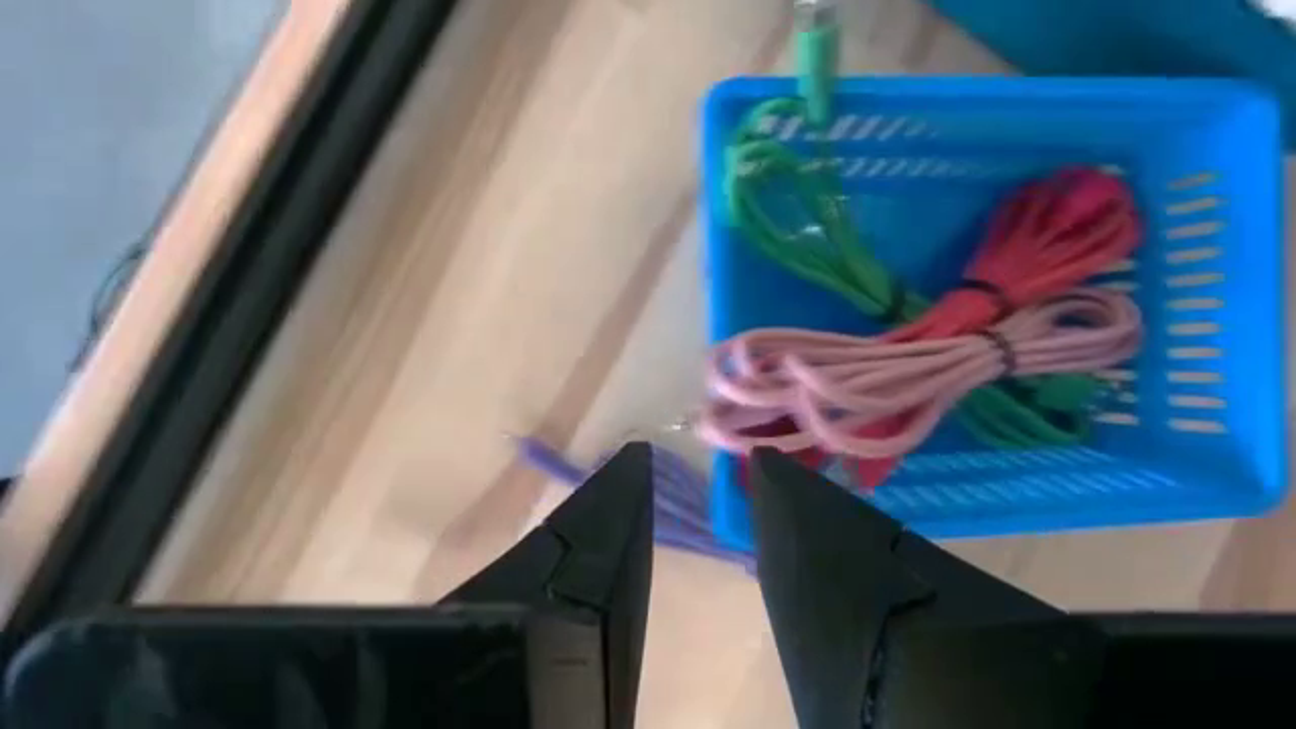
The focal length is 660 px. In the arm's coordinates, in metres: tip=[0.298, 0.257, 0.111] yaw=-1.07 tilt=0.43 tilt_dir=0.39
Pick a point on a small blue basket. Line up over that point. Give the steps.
Small blue basket: pixel (952, 497)
Going straight down, the gripper lands at: (670, 458)
Error right in the image ≈ 0.073 m
Error up in the image ≈ -0.010 m
Image right, in the arm's axes = (cos(yaw), sin(yaw)) = (cos(-1.07), sin(-1.07)) = (0.480, -0.877)
Image up, in the arm's axes = (-sin(yaw), cos(yaw)) = (0.877, 0.480)
Move = error right × image right + error up × image up = 0.073 × (0.480, -0.877) + (-0.010) × (0.877, 0.480) = (0.026, -0.069) m
New position = tip + move = (0.298, 0.257) + (0.026, -0.069) = (0.324, 0.188) m
Distance to move = √(0.026² + (-0.069)²) = 0.074 m
Lined up already (within 0.02 m)? 0.074 ≥ 0.02, so no
